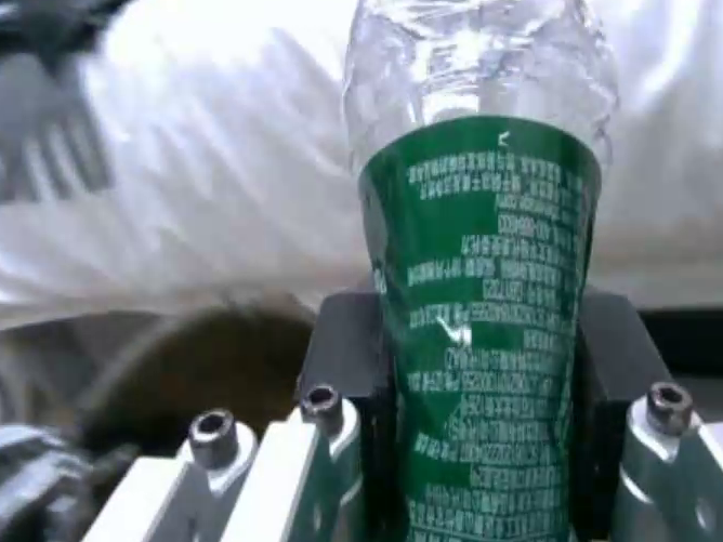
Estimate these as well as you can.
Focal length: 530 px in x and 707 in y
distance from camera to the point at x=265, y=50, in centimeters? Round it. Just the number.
58
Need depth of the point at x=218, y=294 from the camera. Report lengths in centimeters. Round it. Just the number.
79
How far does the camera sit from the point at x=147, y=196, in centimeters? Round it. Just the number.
74
